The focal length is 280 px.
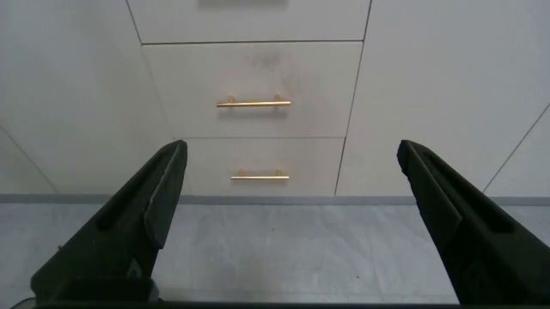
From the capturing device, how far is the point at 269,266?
0.773 metres

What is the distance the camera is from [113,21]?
0.501 metres

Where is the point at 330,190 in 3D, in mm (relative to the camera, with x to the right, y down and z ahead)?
(174, 112, 856)

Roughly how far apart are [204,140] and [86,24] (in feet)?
1.076

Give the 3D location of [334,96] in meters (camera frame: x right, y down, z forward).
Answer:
(0.136, -0.125, 0.619)

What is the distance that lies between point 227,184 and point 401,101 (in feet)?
1.697

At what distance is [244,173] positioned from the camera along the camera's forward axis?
31.46 inches

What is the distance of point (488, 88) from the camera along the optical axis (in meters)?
0.604

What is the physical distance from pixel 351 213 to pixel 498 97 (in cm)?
47.1

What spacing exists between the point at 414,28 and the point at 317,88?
0.210 metres

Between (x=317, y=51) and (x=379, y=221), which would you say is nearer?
(x=317, y=51)

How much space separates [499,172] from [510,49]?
408mm

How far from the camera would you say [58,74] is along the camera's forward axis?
0.581 meters

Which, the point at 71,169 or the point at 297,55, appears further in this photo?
the point at 71,169

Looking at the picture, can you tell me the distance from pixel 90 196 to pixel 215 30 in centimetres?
70.3

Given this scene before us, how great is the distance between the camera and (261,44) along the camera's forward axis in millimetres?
536

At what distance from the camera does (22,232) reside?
84.4 cm

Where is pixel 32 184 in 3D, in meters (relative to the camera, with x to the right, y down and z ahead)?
(-0.738, 0.097, 0.860)

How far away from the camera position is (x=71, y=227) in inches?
33.35

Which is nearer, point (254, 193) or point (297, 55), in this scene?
point (297, 55)

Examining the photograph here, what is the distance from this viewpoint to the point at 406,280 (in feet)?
2.424
